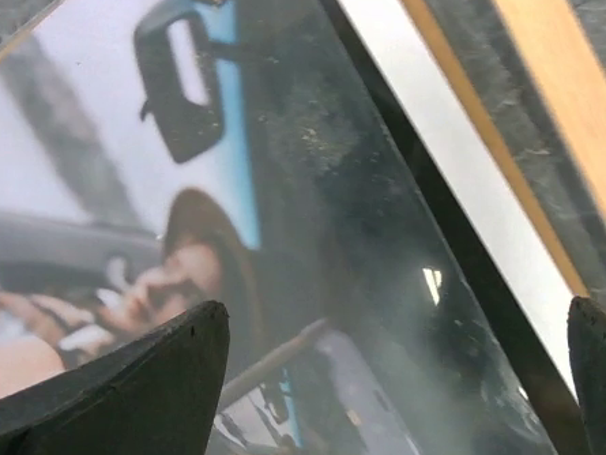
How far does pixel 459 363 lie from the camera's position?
19.6 centimetres

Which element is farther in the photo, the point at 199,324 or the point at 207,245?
the point at 207,245

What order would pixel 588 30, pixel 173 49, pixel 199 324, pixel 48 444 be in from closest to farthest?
pixel 48 444 → pixel 199 324 → pixel 588 30 → pixel 173 49

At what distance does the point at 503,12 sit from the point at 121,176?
150 mm

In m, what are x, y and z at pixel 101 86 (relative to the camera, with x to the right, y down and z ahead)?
(-0.073, -0.052, 0.235)

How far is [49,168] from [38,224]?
0.023 m

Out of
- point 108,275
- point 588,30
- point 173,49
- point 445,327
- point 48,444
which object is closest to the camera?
point 48,444

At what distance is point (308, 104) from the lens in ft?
0.674

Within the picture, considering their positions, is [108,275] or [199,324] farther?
[108,275]

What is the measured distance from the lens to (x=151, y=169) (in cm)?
23.2

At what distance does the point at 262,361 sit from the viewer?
22.4 cm

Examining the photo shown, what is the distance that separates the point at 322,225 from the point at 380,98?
1.89 inches

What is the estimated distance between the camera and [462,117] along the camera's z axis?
0.610 feet

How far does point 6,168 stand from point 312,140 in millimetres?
130

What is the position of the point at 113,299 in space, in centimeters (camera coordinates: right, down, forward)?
(-7.2, 2.8, 24.5)

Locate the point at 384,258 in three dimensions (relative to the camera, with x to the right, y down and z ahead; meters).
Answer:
(0.029, 0.011, 0.202)

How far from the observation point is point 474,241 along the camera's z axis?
0.189 m

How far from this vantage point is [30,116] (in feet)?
0.817

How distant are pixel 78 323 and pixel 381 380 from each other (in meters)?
0.126

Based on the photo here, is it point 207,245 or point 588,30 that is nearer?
point 588,30

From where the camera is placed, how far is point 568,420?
18.4cm

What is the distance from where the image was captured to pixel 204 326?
0.445 ft

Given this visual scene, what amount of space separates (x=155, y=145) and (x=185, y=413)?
13.0 centimetres
